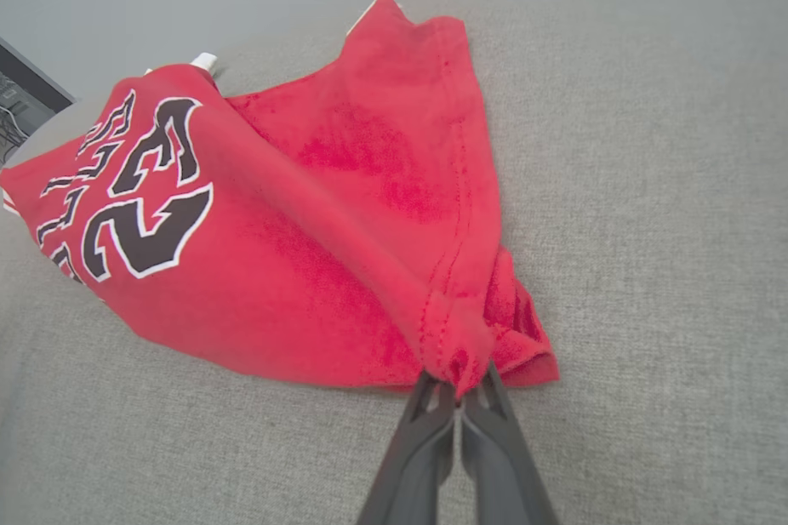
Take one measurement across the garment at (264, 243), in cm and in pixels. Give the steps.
Actual size ≈ 17.8 cm
Opposite edges: (93, 291), (496, 180)
Apparent size = √((496 − 93)² + (291 − 180)²) = 418 px
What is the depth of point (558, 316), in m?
0.143
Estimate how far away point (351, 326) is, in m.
0.143
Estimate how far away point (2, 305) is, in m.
0.289
